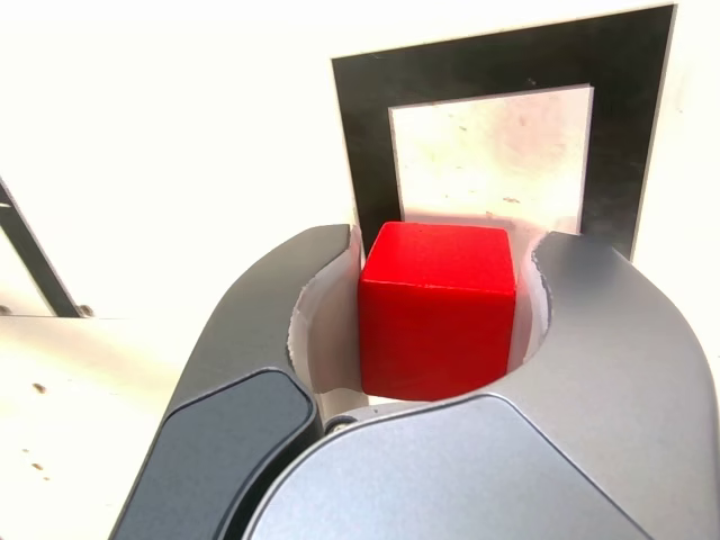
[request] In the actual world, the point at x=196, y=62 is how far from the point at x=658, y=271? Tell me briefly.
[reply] The distance is about 17.9 cm.
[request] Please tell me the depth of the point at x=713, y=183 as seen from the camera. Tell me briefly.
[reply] The point at x=713, y=183 sits about 13.5 cm away.
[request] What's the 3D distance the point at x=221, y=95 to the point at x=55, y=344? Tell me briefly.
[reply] approx 20.4 cm
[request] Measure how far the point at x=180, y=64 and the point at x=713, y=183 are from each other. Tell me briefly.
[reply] Just about 18.2 cm.
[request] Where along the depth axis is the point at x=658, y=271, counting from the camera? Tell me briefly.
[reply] The camera is 15.3 cm from the point at x=658, y=271.
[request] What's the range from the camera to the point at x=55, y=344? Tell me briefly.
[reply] The point at x=55, y=344 sits about 26.6 cm away.
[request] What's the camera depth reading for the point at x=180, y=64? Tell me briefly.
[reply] Somewhere near 15.6 cm.
